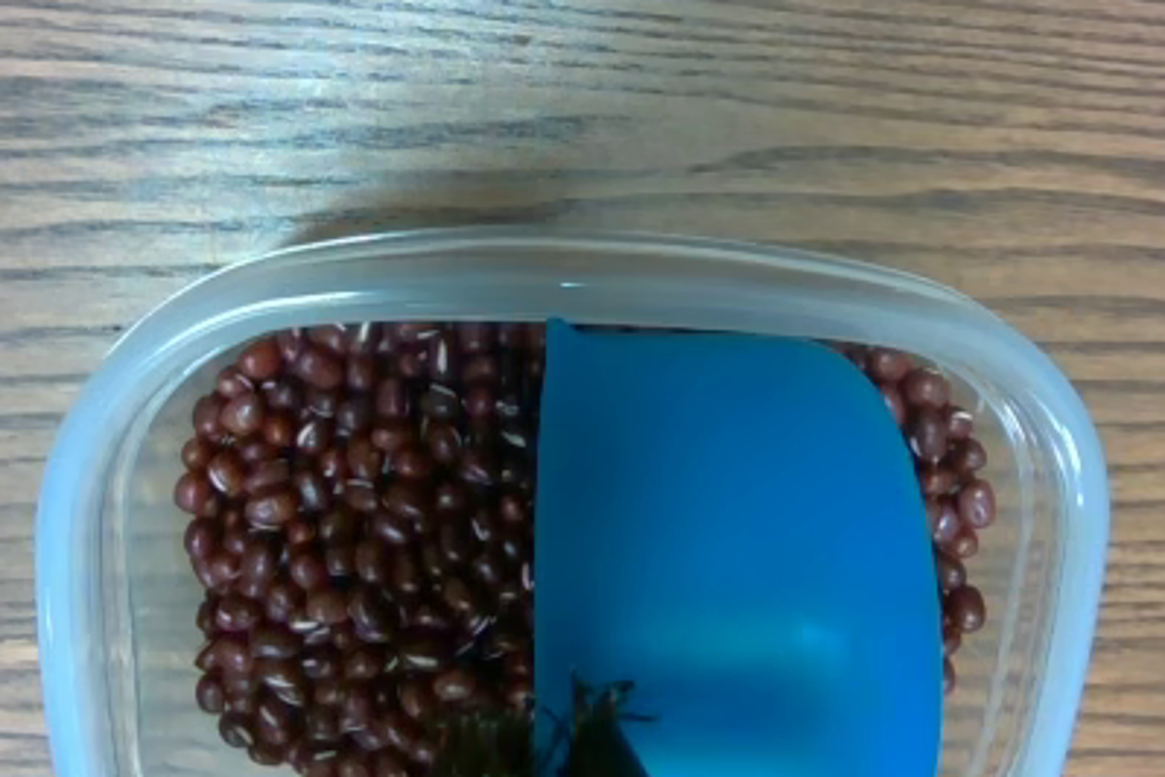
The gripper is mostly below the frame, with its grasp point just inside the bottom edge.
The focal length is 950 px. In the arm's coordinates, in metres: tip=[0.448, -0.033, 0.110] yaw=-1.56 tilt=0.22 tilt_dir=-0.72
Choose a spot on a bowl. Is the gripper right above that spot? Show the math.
Bowl: pixel (658, 281)
Where the gripper would land: (505, 516)
Error right in the image ≈ 0.019 m
Error up in the image ≈ 0.041 m
Image right, in the arm's axes = (cos(yaw), sin(yaw)) = (cos(-1.56), sin(-1.56)) = (0.011, -1.000)
Image up, in the arm's axes = (-sin(yaw), cos(yaw)) = (1.000, 0.011)
Move = error right × image right + error up × image up = 0.019 × (0.011, -1.000) + 0.041 × (1.000, 0.011) = (0.041, -0.019) m
Goal = tip + move = (0.448, -0.033) + (0.041, -0.019) = (0.489, -0.052) m
Length of the move = √(0.041² + (-0.019)²) = 0.045 m
Lined up (within 0.02 m)? 0.045 ≥ 0.02, so no
